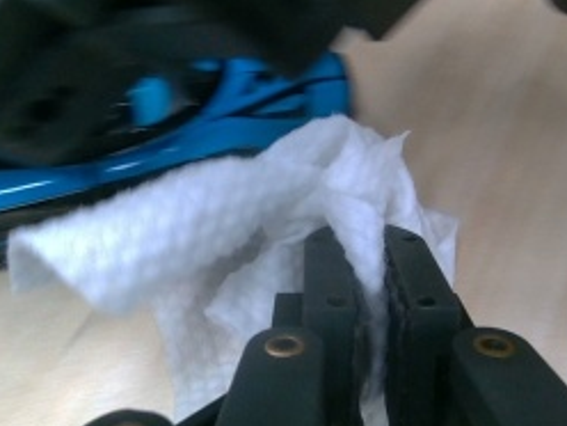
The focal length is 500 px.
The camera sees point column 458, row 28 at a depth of 16.2 centimetres.
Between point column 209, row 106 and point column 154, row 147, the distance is 1.5 centimetres.
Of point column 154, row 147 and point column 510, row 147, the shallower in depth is point column 154, row 147.
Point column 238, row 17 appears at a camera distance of 4.6 centimetres.
